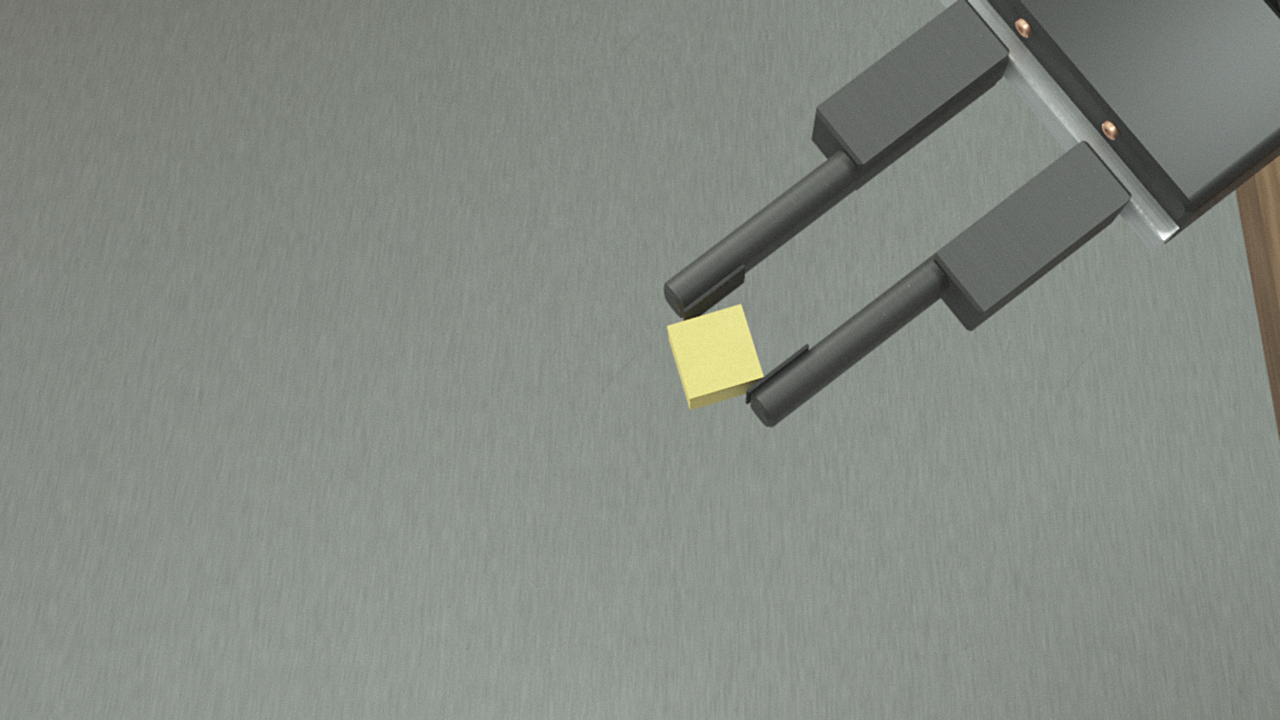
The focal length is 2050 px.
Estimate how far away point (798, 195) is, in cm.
51.8
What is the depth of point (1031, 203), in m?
0.512
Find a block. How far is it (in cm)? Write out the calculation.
Pixel: (715, 356)
Opposite edges: (703, 316), (728, 398)
Span in the image = √((728 - 703)² + (398 - 316)²) = 86 px
True span ≈ 2.2 cm
Depth = focal length · true span / span in the image = 2050 · 2.2 / 86 = 52.4 cm
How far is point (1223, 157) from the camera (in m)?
0.505
